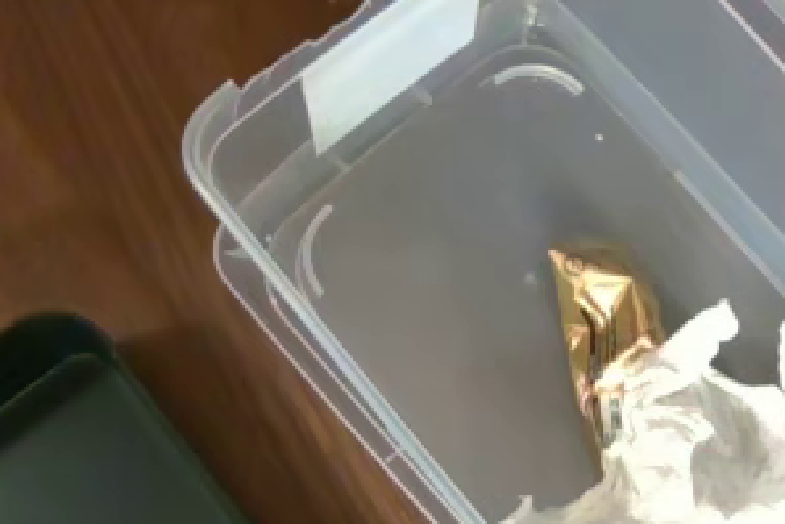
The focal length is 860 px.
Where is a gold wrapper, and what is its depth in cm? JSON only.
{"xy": [607, 301], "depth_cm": 33.3}
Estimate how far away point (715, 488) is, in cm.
30.5
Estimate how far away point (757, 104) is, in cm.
31.8
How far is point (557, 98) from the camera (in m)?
0.375
